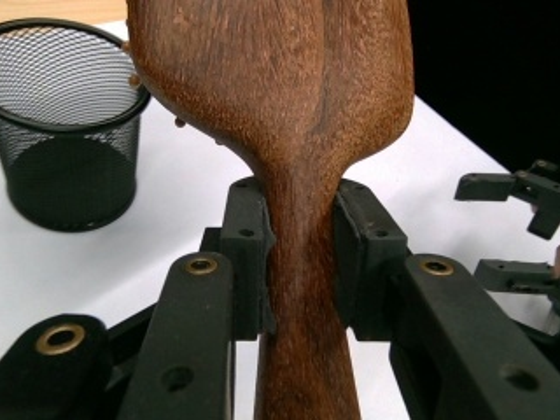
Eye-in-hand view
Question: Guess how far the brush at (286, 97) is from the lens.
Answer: 10.1 centimeters

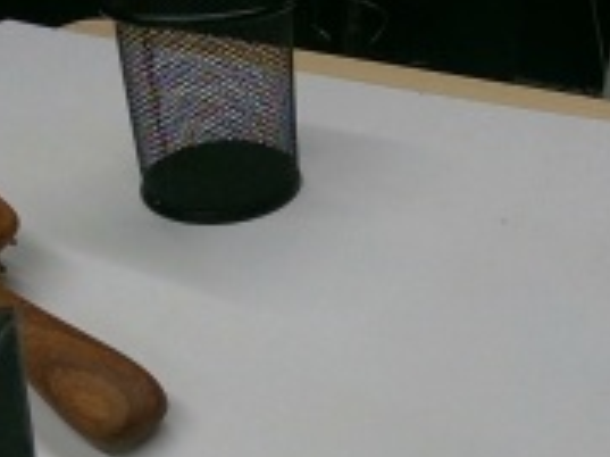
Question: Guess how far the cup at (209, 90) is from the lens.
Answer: 32.6 centimeters

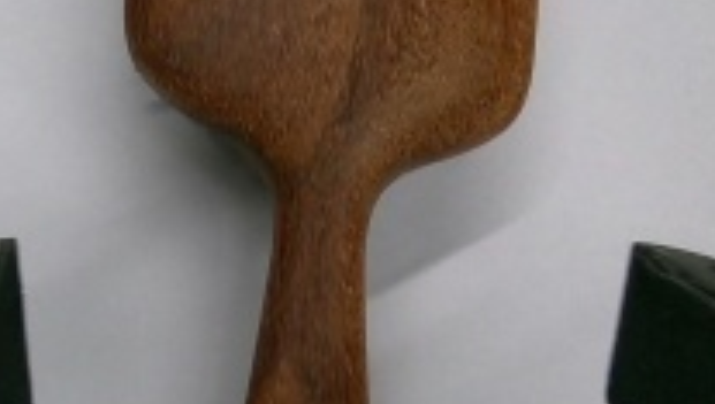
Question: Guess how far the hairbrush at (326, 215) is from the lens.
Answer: 13.4 centimeters

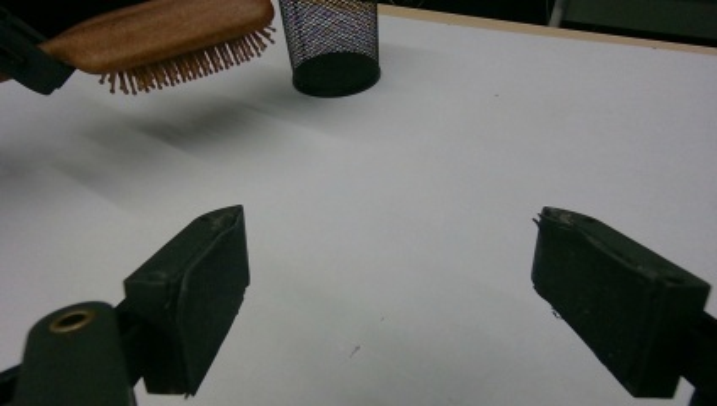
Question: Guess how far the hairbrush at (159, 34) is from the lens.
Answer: 24.1 centimeters

